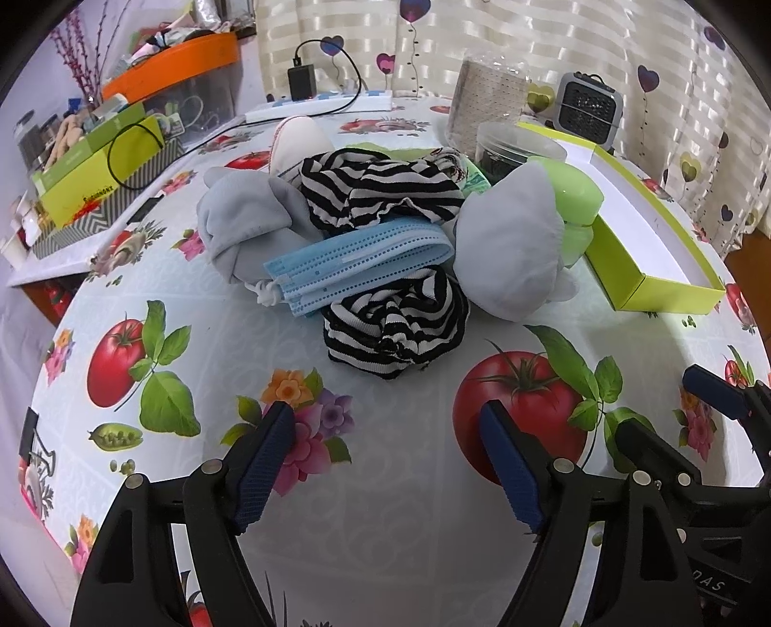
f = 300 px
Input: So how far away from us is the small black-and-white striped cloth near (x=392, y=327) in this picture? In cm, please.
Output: 11.9 cm
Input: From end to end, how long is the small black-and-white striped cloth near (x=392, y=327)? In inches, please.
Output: 2.6 in
